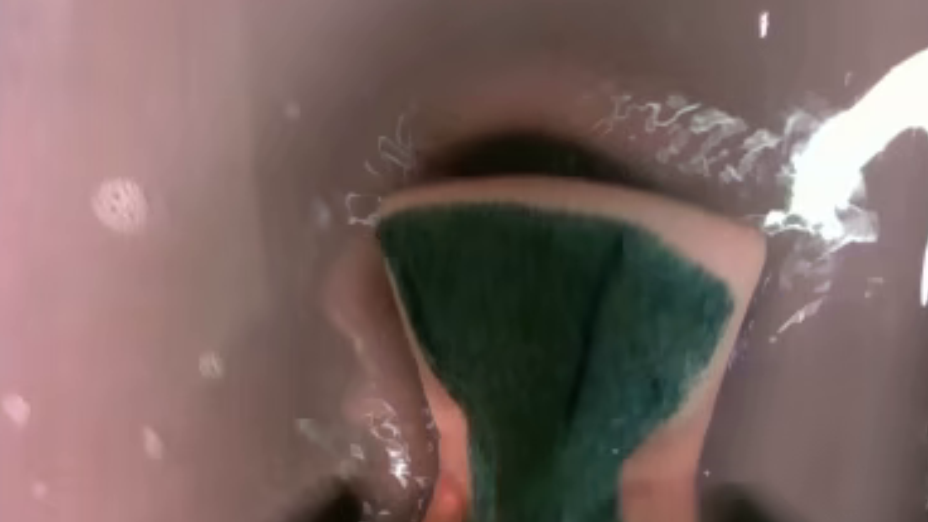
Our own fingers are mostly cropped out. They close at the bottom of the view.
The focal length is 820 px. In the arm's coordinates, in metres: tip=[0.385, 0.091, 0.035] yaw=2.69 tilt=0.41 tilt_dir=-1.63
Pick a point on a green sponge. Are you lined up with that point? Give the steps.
Green sponge: at (556, 341)
Spot straight below the gripper: (537, 520)
Gap right in the image ≈ 0.003 m
Gap up in the image ≈ 0.022 m
Image right, in the arm's axes = (cos(yaw), sin(yaw)) = (cos(2.69), sin(2.69)) = (-0.900, 0.436)
Image up, in the arm's axes = (-sin(yaw), cos(yaw)) = (-0.436, -0.900)
Move = gap right · image right + gap up · image up = 0.003 · (-0.900, 0.436) + 0.022 · (-0.436, -0.900) = (-0.012, -0.018) m
New position = tip + move = (0.385, 0.091) + (-0.012, -0.018) = (0.373, 0.073) m
Distance to move = √((-0.012)² + (-0.018)²) = 0.022 m
Lined up (within 0.02 m)? 0.022 ≥ 0.02, so no
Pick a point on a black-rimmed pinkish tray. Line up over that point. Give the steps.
Black-rimmed pinkish tray: at (142, 76)
Spot straight below the gripper: (537, 520)
Gap right in the image ≈ -0.075 m
Gap up in the image ≈ 0.056 m
Image right, in the arm's axes = (cos(yaw), sin(yaw)) = (cos(2.69), sin(2.69)) = (-0.900, 0.436)
Image up, in the arm's axes = (-sin(yaw), cos(yaw)) = (-0.436, -0.900)
Move = gap right · image right + gap up · image up = -0.075 · (-0.900, 0.436) + 0.056 · (-0.436, -0.900) = (0.043, -0.083) m
New position = tip + move = (0.385, 0.091) + (0.043, -0.083) = (0.428, 0.008) m
Distance to move = √(0.043² + (-0.083)²) = 0.093 m
Lined up to begin with (within 0.02 m)? 0.093 ≥ 0.02, so no
